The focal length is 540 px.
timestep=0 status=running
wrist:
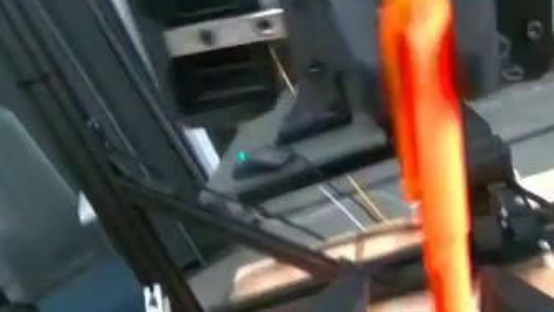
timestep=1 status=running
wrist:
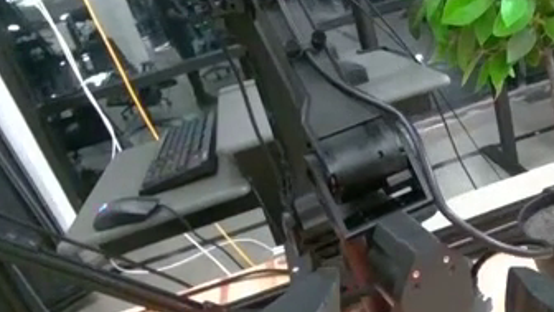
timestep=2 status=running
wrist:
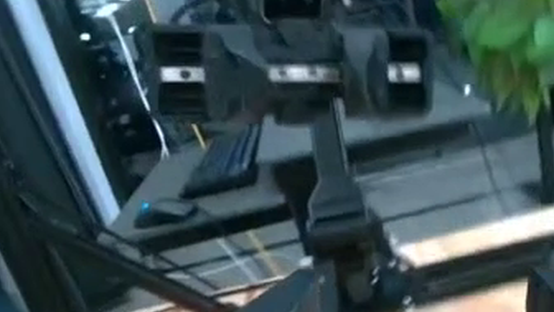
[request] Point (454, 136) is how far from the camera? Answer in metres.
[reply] Looks like 1.03 meters.
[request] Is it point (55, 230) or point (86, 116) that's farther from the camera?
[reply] Point (86, 116) is the farther one.
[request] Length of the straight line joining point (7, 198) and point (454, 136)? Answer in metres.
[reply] 0.75 meters or so.
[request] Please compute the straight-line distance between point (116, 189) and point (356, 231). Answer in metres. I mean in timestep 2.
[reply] Roughly 3.41 meters.
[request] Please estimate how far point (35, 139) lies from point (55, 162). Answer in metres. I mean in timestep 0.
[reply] approx 0.10 meters
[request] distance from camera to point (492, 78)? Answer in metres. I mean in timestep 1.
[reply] Estimated at 0.44 meters.
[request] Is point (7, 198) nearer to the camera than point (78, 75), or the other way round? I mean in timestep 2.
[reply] It's point (7, 198).
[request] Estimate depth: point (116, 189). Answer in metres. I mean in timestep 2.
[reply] Maybe 3.84 meters.
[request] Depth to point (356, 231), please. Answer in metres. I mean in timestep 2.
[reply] Depth: 0.63 meters.
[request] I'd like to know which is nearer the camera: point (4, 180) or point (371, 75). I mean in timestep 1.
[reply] Point (371, 75) is nearer.
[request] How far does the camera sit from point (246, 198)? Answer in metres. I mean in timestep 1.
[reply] It's about 1.05 meters away.
